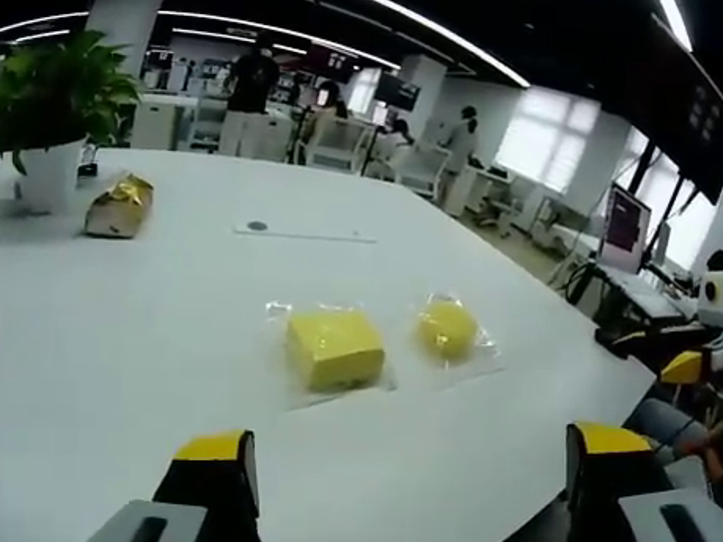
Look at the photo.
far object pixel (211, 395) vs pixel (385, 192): pixel (385, 192)
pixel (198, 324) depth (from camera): 34.6cm
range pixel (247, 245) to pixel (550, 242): 503.2cm
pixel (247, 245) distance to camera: 53.7cm
